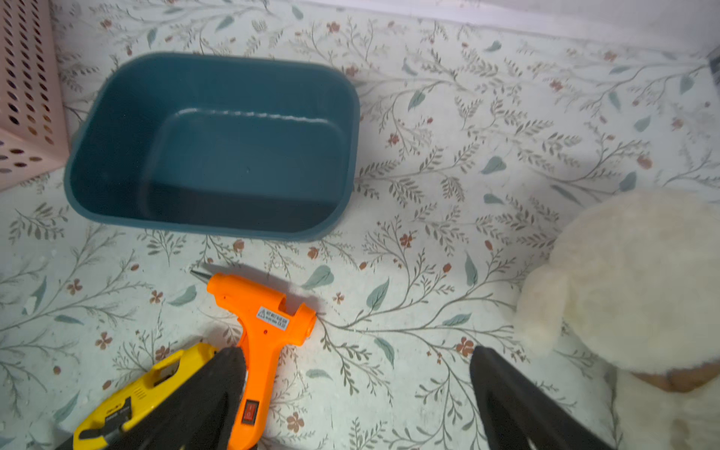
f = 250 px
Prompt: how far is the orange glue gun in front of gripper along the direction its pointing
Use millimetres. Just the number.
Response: 93

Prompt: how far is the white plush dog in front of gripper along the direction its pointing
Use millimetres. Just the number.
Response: 73

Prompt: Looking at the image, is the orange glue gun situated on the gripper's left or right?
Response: left

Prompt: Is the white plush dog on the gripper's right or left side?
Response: right

